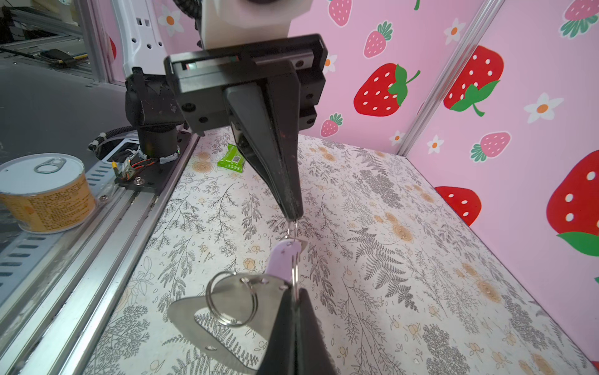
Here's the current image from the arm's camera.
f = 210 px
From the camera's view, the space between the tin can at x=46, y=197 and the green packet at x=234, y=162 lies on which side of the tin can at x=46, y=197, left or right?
Right
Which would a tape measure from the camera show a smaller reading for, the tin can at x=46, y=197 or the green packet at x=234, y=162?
The tin can
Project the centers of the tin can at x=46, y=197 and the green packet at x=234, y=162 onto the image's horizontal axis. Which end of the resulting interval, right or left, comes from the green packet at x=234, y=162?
Right
